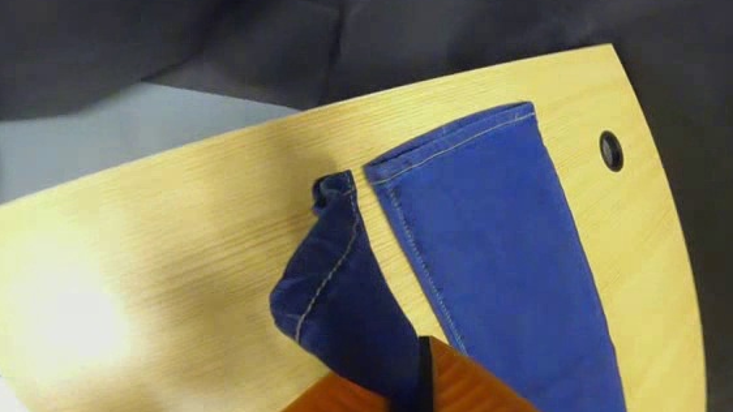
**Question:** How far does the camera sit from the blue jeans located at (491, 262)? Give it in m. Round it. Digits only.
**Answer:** 0.34

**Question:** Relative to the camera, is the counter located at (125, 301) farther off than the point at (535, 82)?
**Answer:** nope

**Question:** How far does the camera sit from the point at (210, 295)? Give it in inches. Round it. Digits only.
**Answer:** 9

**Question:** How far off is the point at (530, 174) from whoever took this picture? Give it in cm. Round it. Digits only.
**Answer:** 38

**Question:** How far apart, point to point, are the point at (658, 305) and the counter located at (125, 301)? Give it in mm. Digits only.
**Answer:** 639

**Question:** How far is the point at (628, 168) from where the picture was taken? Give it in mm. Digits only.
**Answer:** 490

